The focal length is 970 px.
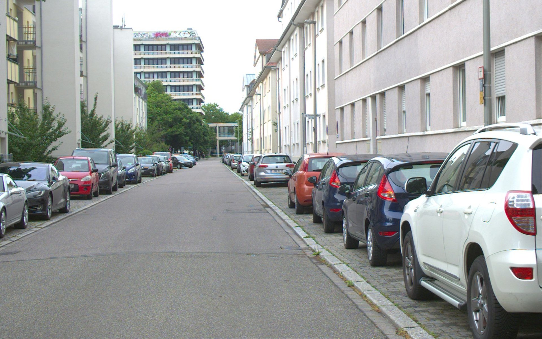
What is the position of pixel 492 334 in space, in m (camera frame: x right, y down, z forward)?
(1.66, 1.24, 7.18)

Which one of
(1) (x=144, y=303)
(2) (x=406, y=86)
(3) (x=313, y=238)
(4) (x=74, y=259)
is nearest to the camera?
(1) (x=144, y=303)

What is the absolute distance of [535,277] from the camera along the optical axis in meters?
6.53

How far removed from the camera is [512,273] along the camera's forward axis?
6.63 m

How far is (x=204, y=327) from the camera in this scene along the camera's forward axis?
8521mm

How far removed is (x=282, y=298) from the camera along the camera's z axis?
1037cm

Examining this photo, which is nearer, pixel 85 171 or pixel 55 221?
pixel 55 221

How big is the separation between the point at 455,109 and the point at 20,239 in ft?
36.8

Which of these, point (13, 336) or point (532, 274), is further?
point (13, 336)

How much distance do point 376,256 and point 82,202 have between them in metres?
20.3

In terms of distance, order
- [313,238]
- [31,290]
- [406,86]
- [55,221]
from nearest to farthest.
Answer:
[31,290], [313,238], [55,221], [406,86]

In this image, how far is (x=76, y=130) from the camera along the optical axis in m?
65.2

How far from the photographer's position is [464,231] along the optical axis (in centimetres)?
770

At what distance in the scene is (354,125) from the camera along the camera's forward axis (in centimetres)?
4284

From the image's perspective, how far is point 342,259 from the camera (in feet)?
45.0

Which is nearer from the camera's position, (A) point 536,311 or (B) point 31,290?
(A) point 536,311

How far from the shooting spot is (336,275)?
12278 mm

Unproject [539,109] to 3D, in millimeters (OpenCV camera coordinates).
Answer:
(4985, -1034, 17841)

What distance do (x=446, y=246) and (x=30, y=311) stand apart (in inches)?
165

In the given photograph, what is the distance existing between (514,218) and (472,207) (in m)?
0.90

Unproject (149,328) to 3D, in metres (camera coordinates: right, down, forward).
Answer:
(-1.05, 1.42, 8.50)

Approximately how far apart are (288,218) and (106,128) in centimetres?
5405

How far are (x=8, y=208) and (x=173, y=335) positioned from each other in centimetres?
1192
